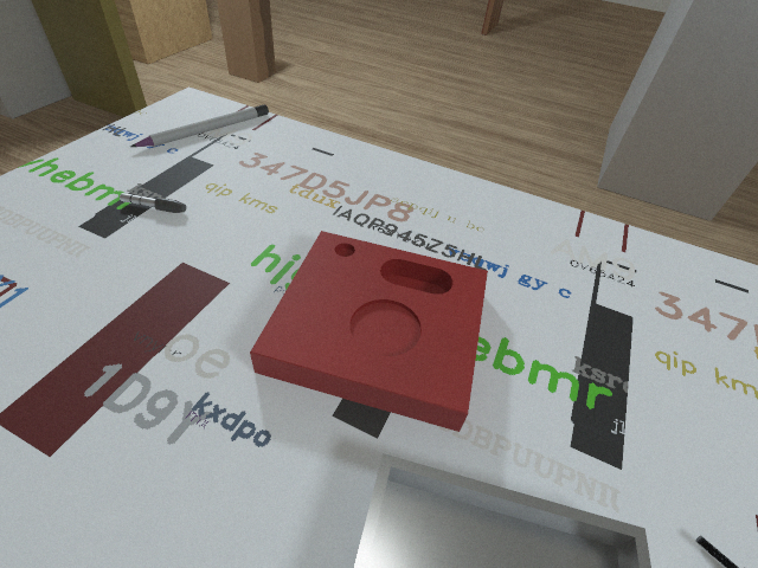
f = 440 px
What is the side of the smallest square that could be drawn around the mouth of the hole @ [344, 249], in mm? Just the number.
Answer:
14
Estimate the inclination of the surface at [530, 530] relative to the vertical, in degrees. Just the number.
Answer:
90
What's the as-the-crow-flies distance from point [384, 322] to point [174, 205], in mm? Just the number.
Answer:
193
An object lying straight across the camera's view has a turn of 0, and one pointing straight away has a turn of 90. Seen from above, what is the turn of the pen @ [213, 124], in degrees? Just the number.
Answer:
42
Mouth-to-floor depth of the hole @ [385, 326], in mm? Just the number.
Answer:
3
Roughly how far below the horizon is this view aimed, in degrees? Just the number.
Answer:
46
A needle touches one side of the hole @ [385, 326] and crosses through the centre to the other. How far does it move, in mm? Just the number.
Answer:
41
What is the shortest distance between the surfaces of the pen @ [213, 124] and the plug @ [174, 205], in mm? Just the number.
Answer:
74
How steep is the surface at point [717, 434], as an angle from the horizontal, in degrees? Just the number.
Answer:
0
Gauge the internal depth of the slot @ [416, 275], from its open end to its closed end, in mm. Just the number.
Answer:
15
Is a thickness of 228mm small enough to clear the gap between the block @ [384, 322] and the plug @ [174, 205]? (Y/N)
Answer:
N
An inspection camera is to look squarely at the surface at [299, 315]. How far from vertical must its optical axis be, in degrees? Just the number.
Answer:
0
